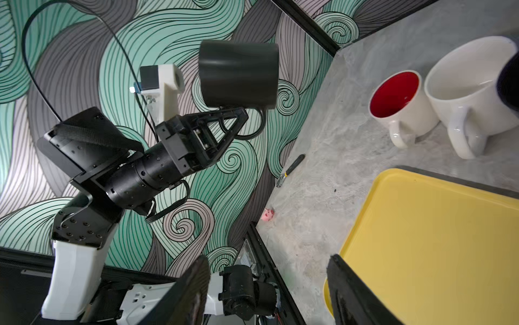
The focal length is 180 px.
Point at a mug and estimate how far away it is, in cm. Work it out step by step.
Position in the image: (238, 73)
Endpoints: (198, 73), (278, 76)
Apparent size = sqrt((278 - 198)**2 + (76 - 73)**2) = 80 px
True size ~ 9.8 cm
Depth = focal length * true size / apparent size = 180 * 9.8 / 80 = 22.1 cm
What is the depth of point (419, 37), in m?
0.407
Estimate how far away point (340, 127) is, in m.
0.514
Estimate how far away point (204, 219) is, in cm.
68.7
